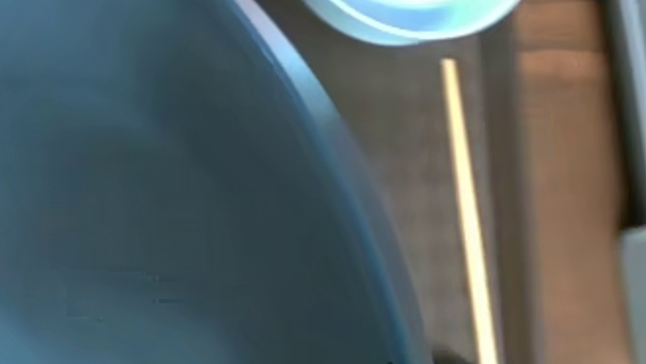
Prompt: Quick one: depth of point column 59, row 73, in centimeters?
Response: Approximately 13.4 cm.

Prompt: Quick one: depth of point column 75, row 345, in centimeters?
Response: Approximately 15.1 cm.

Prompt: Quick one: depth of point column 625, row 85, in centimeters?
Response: Approximately 31.4 cm.

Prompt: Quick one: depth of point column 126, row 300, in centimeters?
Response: Approximately 14.2 cm.

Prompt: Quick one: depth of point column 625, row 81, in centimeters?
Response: Approximately 31.3 cm.

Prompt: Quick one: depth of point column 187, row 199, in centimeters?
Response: Approximately 13.0 cm.

